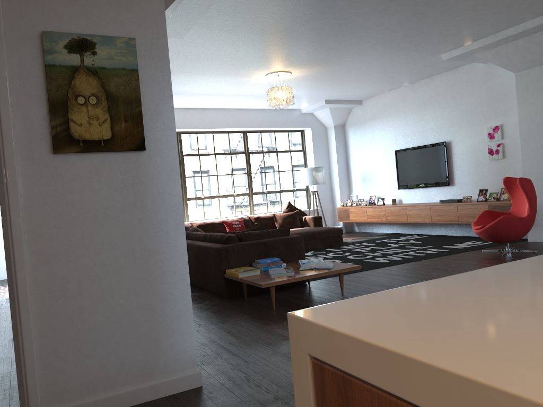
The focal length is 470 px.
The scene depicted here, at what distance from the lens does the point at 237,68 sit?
7074 millimetres

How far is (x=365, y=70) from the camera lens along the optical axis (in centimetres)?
789

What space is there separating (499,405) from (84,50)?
8.15 feet

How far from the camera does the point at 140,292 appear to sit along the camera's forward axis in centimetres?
252

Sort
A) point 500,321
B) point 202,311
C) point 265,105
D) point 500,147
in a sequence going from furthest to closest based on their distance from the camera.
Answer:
1. point 265,105
2. point 500,147
3. point 202,311
4. point 500,321

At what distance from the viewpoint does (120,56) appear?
2.47 m

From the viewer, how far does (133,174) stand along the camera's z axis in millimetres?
2516

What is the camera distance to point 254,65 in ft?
23.0

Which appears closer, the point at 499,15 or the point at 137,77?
the point at 137,77

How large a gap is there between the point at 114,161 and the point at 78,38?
25.1 inches

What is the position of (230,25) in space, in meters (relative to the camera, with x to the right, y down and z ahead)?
(-0.46, -2.01, 5.30)

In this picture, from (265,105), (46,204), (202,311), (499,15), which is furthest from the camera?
(265,105)

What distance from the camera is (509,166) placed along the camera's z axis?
7.59 meters

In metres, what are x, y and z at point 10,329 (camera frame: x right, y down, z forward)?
(-2.43, 1.18, 4.39)

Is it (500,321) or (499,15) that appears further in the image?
(499,15)

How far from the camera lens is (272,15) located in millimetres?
5116

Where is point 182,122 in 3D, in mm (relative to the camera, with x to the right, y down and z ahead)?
(-1837, -1674, 9670)

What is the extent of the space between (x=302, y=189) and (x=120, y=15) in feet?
29.7

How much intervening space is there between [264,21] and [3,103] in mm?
3637

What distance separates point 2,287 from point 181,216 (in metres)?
5.90

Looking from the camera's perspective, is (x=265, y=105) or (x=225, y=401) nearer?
(x=225, y=401)

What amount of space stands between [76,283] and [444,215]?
23.4 ft

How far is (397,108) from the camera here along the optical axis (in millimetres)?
9656
